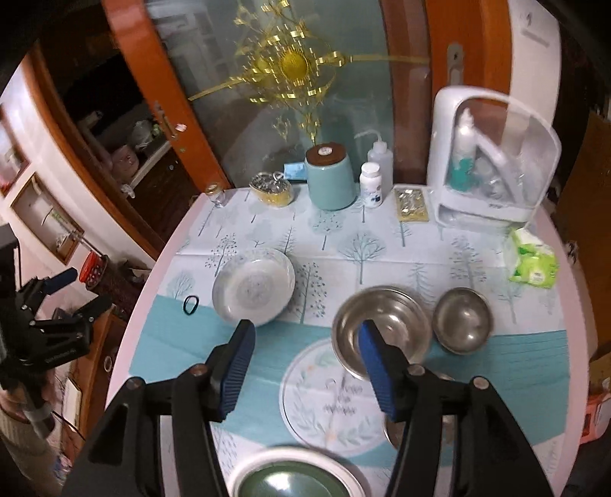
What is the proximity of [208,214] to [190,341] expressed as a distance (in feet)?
1.264

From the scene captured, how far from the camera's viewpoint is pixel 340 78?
38.8 centimetres

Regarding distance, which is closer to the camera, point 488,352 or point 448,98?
point 448,98

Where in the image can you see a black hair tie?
(191, 305)

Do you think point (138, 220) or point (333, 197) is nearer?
point (333, 197)

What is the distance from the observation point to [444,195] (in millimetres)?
373

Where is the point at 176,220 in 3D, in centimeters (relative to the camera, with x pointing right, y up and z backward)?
(-89.7, 29.5, -141.3)

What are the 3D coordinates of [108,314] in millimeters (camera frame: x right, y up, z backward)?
(-1231, -317, -1035)

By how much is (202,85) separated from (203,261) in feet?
1.528

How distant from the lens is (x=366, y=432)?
0.277m

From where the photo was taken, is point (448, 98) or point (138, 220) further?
point (138, 220)

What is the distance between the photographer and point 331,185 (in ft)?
1.579

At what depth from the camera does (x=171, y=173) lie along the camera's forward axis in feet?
4.334

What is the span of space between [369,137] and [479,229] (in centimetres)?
34.3

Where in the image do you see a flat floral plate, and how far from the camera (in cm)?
(254, 286), 46.1 cm

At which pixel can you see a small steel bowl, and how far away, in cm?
(463, 319), 30.5 cm

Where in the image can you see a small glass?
[217, 195]

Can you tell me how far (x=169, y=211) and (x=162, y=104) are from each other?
1.017 metres

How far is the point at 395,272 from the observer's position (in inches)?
16.43

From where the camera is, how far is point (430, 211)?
0.476 meters

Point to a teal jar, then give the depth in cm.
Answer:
(331, 180), 47.0 cm

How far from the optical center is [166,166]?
1.266 metres

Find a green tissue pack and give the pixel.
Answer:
(533, 264)
